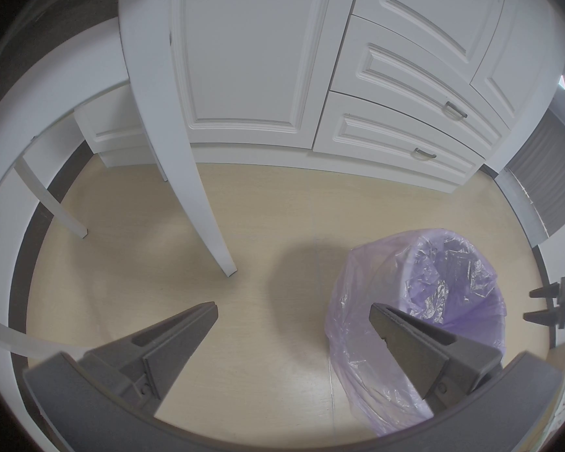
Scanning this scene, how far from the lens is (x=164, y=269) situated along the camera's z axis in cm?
32.8

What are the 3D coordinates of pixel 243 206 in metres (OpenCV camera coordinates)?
(-0.104, -0.051, 0.443)

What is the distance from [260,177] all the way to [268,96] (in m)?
0.23

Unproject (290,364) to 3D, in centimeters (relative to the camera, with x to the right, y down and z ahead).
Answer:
(1.1, 26.3, 26.4)

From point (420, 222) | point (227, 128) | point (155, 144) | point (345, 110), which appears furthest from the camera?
point (420, 222)

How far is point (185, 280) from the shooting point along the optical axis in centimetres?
32.4

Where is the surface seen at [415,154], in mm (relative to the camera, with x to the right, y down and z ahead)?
(459, -247, 454)

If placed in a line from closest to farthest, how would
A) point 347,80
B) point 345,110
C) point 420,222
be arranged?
point 347,80
point 345,110
point 420,222

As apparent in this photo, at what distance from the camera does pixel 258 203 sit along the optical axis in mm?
455

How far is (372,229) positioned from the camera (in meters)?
0.45

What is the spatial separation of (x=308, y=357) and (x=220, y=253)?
25.7 cm

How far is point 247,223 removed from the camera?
0.42 m

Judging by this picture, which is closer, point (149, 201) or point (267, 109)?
point (267, 109)

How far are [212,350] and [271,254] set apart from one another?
0.769 ft

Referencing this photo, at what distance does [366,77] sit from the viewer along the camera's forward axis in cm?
27.9

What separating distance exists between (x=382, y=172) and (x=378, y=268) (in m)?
0.54

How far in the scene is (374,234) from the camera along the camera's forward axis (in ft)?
1.45

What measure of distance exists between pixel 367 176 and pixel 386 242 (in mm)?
505

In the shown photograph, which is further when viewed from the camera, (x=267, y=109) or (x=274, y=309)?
(x=267, y=109)

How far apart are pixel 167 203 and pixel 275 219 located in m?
0.30

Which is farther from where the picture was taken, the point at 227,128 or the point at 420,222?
the point at 420,222

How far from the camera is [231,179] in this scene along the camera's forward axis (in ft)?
1.61

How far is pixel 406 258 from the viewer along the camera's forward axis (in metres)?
0.13
